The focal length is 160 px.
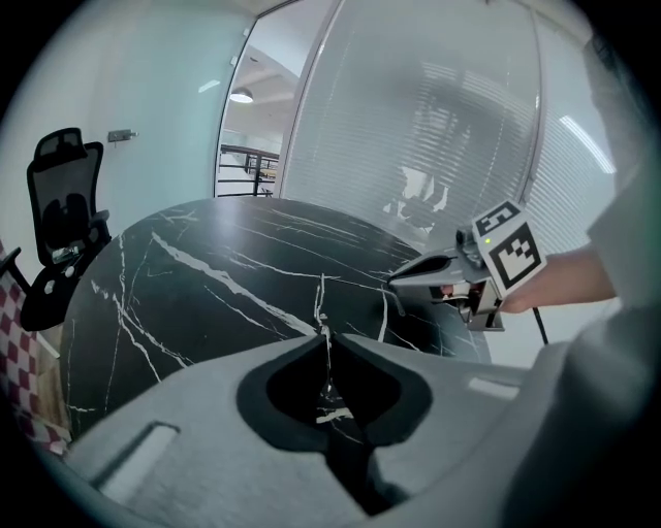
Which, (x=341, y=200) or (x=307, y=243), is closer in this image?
(x=307, y=243)

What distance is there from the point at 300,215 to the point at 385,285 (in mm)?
342

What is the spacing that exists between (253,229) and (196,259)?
0.15 m

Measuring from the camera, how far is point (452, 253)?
19.1 centimetres

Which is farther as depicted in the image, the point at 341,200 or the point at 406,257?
the point at 341,200

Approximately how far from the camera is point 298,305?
18.1 centimetres

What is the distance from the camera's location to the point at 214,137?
97.2 centimetres

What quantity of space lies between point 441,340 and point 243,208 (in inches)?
21.20

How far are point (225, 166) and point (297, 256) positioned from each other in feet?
6.21

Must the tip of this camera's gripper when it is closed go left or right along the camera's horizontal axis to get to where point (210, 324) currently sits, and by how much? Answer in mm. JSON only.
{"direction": "left", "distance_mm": 126}

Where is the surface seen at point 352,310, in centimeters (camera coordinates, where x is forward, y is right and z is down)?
(19.8, 2.8, 6.5)

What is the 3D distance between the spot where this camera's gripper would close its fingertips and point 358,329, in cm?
7.5

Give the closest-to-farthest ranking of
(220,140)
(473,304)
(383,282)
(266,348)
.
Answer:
(266,348)
(473,304)
(383,282)
(220,140)

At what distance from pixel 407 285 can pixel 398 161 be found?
1.968 feet

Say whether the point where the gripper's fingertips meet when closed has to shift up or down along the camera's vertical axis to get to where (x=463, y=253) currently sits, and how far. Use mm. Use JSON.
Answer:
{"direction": "up", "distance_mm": 64}

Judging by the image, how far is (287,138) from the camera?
0.70m

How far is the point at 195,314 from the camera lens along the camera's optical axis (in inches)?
4.96

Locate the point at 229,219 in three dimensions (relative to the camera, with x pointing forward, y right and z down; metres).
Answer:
(0.325, -0.240, -0.101)

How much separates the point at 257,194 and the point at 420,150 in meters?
2.10

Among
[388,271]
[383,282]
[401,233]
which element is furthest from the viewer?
[401,233]

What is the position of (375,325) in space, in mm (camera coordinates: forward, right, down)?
(187, 57, 82)

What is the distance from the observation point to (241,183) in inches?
68.33

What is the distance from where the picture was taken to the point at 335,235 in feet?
1.34

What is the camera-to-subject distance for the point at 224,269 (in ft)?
0.63

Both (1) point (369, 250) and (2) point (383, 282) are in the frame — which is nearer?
(2) point (383, 282)

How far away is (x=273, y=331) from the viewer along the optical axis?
0.14m

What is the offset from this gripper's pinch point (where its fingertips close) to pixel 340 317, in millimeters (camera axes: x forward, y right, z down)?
(74, 3, 15)
